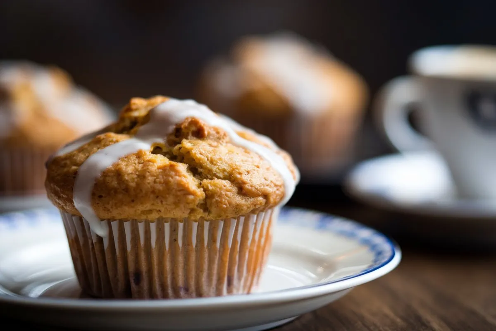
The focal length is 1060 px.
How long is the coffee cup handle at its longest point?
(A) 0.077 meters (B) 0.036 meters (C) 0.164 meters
(B) 0.036 meters
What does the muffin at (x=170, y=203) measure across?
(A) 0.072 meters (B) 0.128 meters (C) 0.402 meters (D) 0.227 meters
(A) 0.072 meters
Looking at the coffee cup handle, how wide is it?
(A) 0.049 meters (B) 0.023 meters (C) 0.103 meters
(B) 0.023 meters
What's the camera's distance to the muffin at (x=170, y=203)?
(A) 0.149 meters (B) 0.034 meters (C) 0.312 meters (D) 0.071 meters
(C) 0.312 meters
